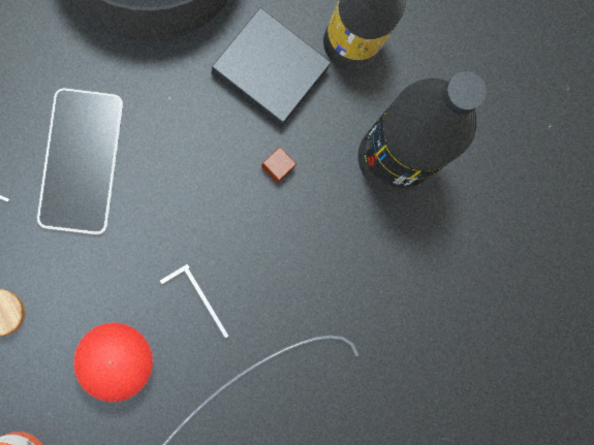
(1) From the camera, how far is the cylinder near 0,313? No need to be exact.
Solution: 1.07 m
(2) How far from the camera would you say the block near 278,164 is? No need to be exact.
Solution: 1.12 m
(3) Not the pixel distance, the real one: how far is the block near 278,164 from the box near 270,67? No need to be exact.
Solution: 0.10 m
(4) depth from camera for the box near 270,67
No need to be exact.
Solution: 1.12 m
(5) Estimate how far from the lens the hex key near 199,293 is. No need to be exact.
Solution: 1.11 m
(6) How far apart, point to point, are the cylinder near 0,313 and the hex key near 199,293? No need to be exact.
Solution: 0.20 m
